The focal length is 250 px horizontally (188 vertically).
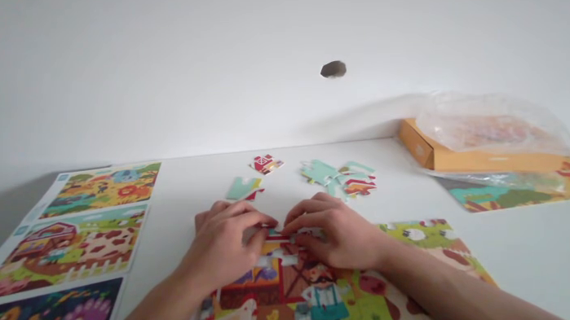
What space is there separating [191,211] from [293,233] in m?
0.158

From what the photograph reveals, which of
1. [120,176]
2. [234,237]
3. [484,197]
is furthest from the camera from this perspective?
[120,176]

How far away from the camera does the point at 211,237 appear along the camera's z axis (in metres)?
0.321

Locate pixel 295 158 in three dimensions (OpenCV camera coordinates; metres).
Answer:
(0.021, -0.008, 0.510)

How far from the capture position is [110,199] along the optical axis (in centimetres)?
44.5

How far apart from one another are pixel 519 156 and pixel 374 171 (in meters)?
0.241

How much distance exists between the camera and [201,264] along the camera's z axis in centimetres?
30.7

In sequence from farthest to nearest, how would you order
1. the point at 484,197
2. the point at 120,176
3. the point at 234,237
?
1. the point at 120,176
2. the point at 484,197
3. the point at 234,237

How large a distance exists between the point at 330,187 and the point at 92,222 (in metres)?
0.355

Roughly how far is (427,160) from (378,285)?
0.831 feet

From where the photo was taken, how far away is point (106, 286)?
0.344 m

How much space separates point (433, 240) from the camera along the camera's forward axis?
1.182 feet

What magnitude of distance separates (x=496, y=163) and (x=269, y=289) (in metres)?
0.418

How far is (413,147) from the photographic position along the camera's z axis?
0.484m

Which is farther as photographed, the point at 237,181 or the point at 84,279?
the point at 237,181

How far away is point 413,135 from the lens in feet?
1.563

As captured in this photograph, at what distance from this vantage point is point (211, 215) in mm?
367

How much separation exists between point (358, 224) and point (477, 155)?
10.80 inches

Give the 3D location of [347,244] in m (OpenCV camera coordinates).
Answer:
(0.067, 0.114, 0.310)

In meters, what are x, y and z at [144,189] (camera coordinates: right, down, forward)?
(-0.233, 0.060, 0.458)

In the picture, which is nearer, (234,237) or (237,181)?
(234,237)

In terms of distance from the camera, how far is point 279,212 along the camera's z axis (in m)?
0.402

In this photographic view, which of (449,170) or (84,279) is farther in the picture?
(449,170)
